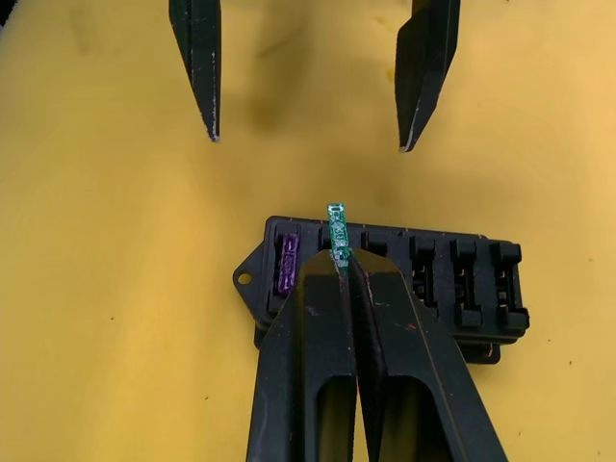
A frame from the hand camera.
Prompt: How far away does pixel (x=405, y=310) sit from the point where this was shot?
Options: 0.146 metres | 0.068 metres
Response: 0.068 metres

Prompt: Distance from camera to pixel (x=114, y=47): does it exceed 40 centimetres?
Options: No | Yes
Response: No

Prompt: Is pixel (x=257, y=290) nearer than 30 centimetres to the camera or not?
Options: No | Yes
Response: Yes

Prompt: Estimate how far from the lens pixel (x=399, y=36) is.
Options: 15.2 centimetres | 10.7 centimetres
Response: 15.2 centimetres

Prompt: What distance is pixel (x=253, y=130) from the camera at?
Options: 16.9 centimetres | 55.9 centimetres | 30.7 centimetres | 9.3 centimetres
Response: 16.9 centimetres

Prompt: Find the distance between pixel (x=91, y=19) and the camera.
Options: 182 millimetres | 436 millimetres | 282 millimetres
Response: 182 millimetres

